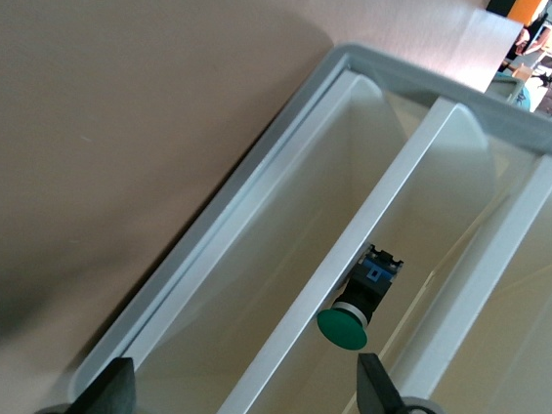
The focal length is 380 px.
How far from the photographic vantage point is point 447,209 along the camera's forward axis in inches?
11.66

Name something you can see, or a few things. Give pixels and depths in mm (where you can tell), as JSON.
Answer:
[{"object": "green-capped button", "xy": [351, 313], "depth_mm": 233}, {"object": "drawer fronts", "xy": [278, 266]}]

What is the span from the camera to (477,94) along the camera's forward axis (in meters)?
0.22

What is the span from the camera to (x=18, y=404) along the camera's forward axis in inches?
7.61

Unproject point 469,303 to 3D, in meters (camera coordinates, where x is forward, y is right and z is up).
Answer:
(0.183, 0.094, -0.047)

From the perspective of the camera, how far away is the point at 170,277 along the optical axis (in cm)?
21.7

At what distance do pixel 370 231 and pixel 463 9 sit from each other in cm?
42.3

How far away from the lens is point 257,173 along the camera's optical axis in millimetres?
237

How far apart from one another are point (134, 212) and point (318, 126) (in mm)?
125

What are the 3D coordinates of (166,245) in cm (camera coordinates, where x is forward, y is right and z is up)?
(22.8, -6.6, -2.3)

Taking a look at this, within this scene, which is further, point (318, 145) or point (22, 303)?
point (318, 145)

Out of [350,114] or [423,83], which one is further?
[350,114]

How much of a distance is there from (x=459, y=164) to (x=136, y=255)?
21.4 cm

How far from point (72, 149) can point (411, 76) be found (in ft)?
0.63

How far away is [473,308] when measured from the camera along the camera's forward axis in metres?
0.18

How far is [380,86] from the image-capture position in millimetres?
250

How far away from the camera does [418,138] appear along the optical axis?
21.9cm

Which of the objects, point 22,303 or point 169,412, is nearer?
point 22,303
